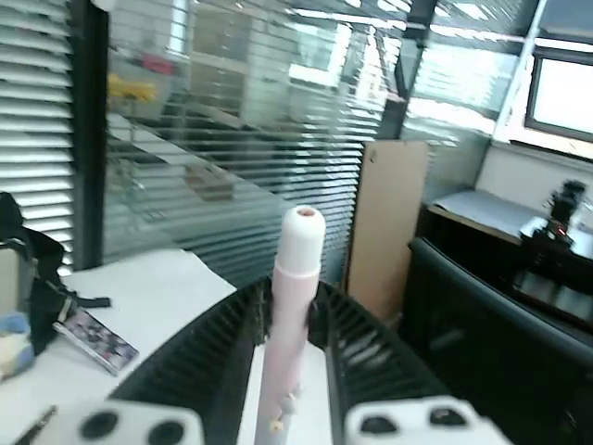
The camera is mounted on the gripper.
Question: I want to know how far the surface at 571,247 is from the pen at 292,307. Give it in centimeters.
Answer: around 113.0 cm

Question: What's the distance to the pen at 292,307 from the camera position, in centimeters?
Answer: around 13.1 cm

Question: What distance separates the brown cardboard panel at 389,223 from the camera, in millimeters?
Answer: around 1268 mm

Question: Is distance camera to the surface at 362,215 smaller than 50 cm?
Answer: no

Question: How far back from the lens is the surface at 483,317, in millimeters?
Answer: around 532 mm

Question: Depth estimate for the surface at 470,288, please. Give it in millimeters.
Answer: around 531 mm

